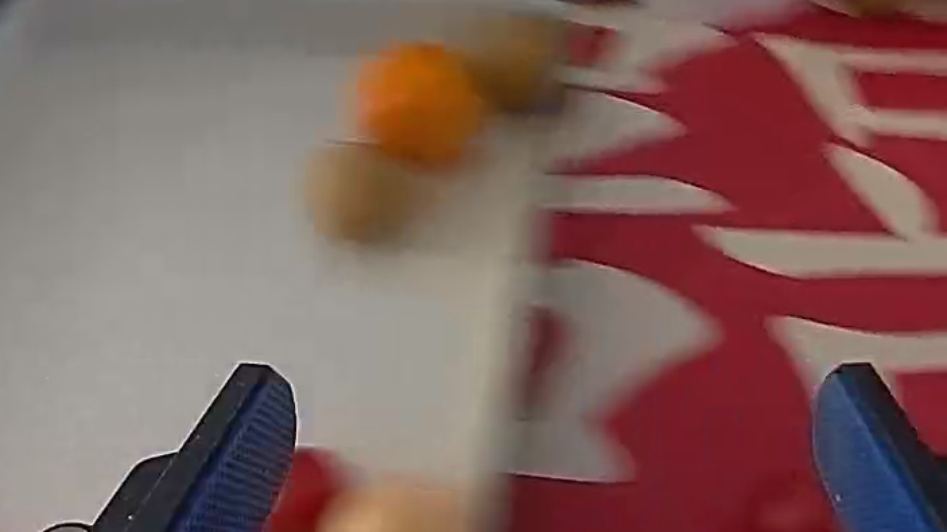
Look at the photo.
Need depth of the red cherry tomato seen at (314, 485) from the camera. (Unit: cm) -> 15.2cm
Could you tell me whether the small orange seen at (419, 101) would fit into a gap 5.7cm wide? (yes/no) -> yes
